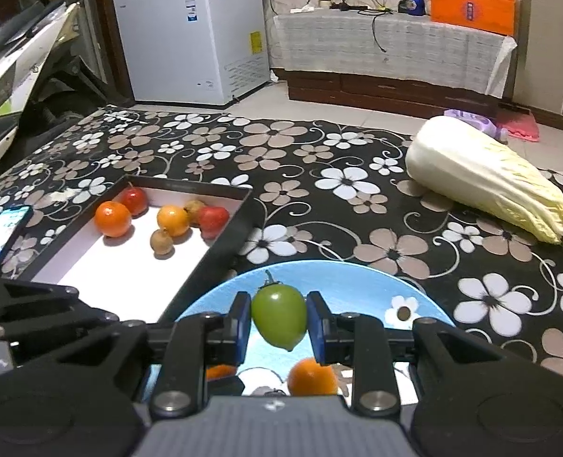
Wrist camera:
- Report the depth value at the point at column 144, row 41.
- 1.85 metres.
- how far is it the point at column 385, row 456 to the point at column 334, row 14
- 1.90 metres.
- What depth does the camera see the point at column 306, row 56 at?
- 1.71 metres.
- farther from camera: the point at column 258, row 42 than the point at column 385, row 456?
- Yes.
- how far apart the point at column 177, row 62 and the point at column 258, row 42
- 0.52 metres.
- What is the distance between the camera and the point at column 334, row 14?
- 1.55 metres.
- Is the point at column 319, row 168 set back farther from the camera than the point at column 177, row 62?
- No.
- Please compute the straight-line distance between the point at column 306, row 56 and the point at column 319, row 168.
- 1.52 metres.
